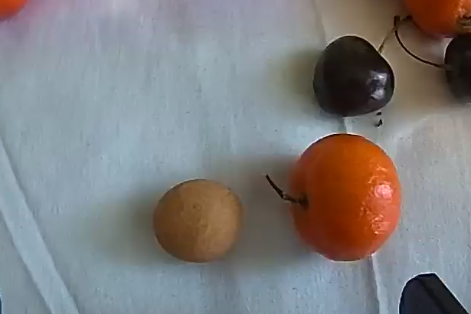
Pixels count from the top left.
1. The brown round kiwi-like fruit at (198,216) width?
0.026 m.
